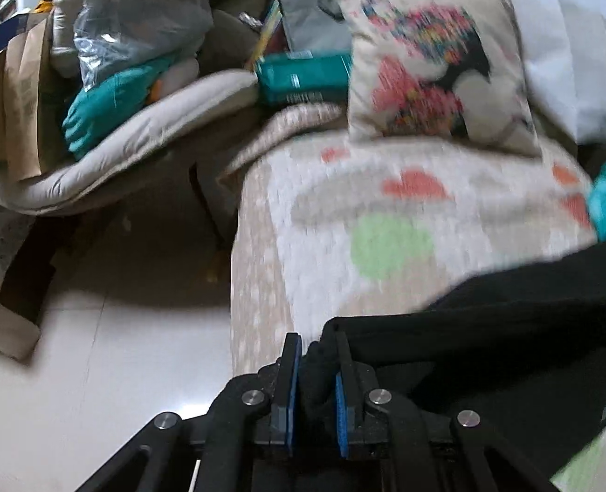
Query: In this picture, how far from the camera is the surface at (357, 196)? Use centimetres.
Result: 33.4 cm
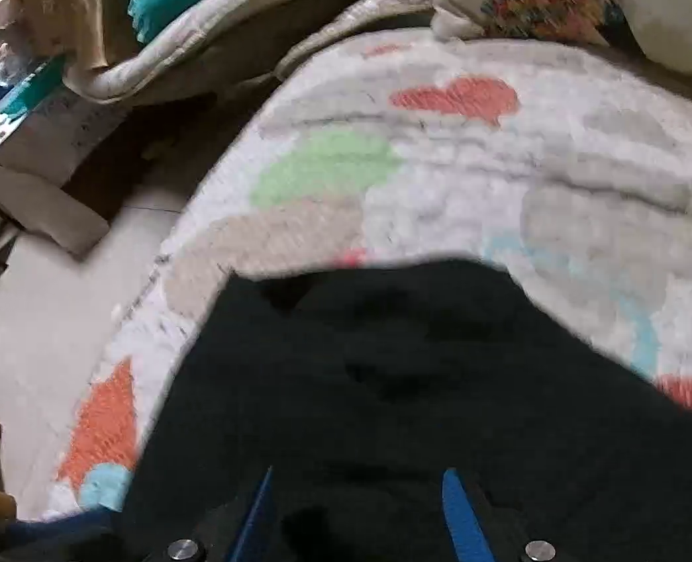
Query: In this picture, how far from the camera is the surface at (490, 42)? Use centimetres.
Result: 30.5 cm
